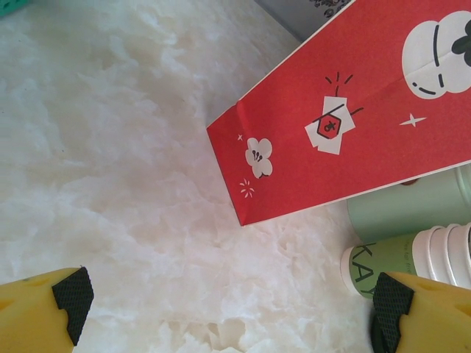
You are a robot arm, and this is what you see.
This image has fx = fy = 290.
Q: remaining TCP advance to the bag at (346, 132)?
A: Looks like 0.116m.
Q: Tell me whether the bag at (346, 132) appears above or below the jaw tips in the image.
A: The bag at (346, 132) appears above the jaw tips in the image.
